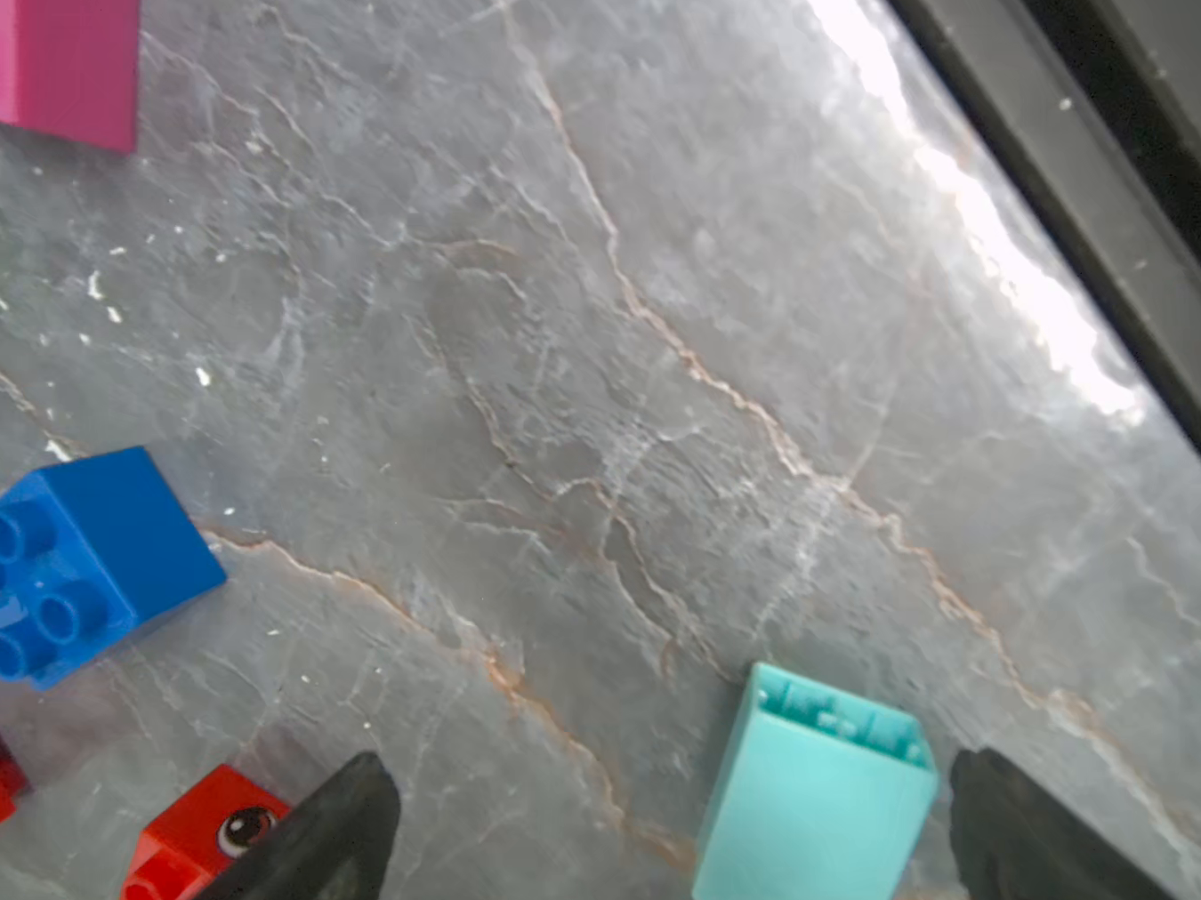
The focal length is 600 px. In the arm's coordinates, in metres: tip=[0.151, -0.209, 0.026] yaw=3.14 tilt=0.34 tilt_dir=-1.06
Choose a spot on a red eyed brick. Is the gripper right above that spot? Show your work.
Red eyed brick: at (195, 831)
Going straight down, the gripper lands at: (691, 693)
Error right in the picture ≈ -0.102 m
Error up in the picture ≈ -0.031 m
Picture right, in the arm's axes = (cos(yaw), sin(yaw)) = (cos(3.14), sin(3.14)) = (-1.000, 0.002)
Picture up, in the arm's axes = (-sin(yaw), cos(yaw)) = (-0.002, -1.000)
Move = error right × picture right + error up × picture up = -0.102 × (-1.000, 0.002) + (-0.031) × (-0.002, -1.000) = (0.102, 0.031) m
Goal = tip + move = (0.151, -0.209) + (0.102, 0.031) = (0.253, -0.178) m
Distance to move = √(0.102² + 0.031²) = 0.107 m
Lined up (within 0.02 m)? 0.107 ≥ 0.02, so no
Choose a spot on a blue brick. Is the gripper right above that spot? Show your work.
Blue brick: at (75, 564)
Going straight down, the gripper lands at: (691, 693)
Error right in the picture ≈ -0.111 m
Error up in the picture ≈ 0.026 m
Picture right, in the arm's axes = (cos(yaw), sin(yaw)) = (cos(3.14), sin(3.14)) = (-1.000, 0.002)
Picture up, in the arm's axes = (-sin(yaw), cos(yaw)) = (-0.002, -1.000)
Move = error right × picture right + error up × picture up = -0.111 × (-1.000, 0.002) + 0.026 × (-0.002, -1.000) = (0.111, -0.026) m
Goal = tip + move = (0.151, -0.209) + (0.111, -0.026) = (0.262, -0.235) m
Distance to move = √(0.111² + (-0.026)²) = 0.114 m
Lined up (within 0.02 m)? 0.114 ≥ 0.02, so no
